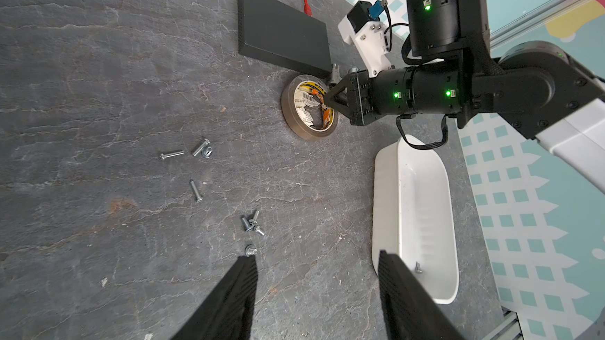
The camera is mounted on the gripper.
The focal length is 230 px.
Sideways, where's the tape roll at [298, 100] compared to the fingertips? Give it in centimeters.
2.4 centimeters left to line up with the tape roll at [298, 100].

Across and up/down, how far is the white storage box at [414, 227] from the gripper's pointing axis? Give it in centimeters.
Aligning the claw with the white storage box at [414, 227] in gripper coordinates takes 19.7 centimeters right and 26.4 centimeters down.

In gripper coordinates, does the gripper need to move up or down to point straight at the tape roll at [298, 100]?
To aim directly at the tape roll at [298, 100], the end effector must shift, in its own frame, down.

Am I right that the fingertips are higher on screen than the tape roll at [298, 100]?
No.

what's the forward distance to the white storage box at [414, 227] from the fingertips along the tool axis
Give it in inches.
Approx. 10.7 inches.

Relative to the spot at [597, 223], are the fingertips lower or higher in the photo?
The fingertips are lower in the photo.

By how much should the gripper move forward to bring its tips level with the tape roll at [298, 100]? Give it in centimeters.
29.1 centimeters ahead.

